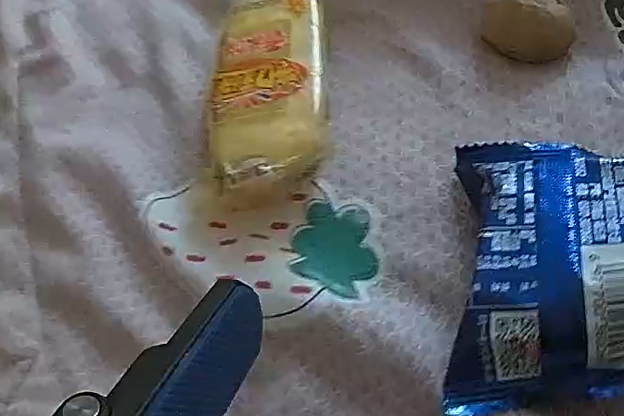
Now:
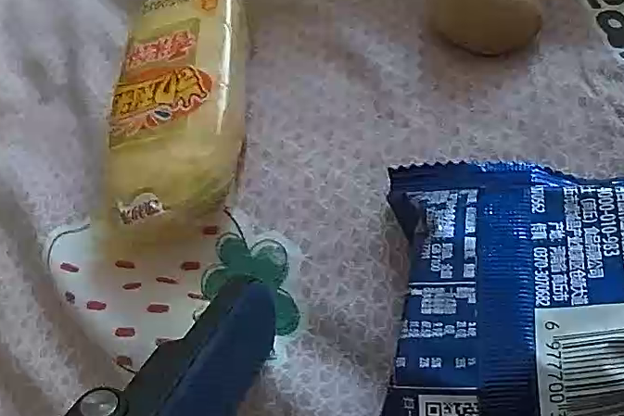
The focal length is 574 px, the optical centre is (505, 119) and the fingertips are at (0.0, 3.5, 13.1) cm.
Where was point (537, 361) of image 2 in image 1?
[584, 283]
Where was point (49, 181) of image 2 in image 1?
[138, 155]
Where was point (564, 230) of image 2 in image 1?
[601, 188]
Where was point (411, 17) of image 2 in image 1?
[465, 28]
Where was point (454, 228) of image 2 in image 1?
[516, 187]
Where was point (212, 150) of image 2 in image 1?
[311, 126]
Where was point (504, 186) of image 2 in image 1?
[553, 157]
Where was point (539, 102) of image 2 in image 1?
[573, 99]
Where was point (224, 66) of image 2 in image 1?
[315, 59]
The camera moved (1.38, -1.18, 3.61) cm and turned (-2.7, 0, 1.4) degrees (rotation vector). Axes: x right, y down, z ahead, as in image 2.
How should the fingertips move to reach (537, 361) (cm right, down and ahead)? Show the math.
Match in image 1: (584, 283)
Lens distortion: noticeable, but triangulation still works here
With the camera's turn undone = (584, 283) rotated by (2.7, 0, -1.4) degrees = (587, 252)
Disparity in y = 252 - 361 = -109 px
Pixels from centre = 252 - 119 = 133 px
Depth = (focal length * move down - pixels from centre * move ahead) / disparity = (574 * (-1.18) - 133 * 3.61) / (-109) = (-677.32 - 480.13) / (-109) = -1157.45 / (-109) = 10.6 cm
Right of the camera ~ 0.6 cm
Down from the camera ~ 4.8 cm
From the fingertips = (right, down, depth) - fingertips = (0.6, 4.8, 10.6) - (0.0, 3.5, 13.1) = (0.6, 1.3, -2.5) cm
Would the fingertips close on that exact spot? maybe
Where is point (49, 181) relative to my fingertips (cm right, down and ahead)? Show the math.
Match in image 1: (138, 155)
Lens distortion: too large to triangulate
Estimated depth ~ 13.9 cm
Right of the camera ~ -14.5 cm
Down from the camera ~ 2.0 cm
From the fingertips = (right, down, depth) - fingertips = (-14.5, 2.0, 13.9) - (0.0, 3.5, 13.1) = (-14.5, -1.5, 0.8) cm
Would the fingertips close on that exact spot? no
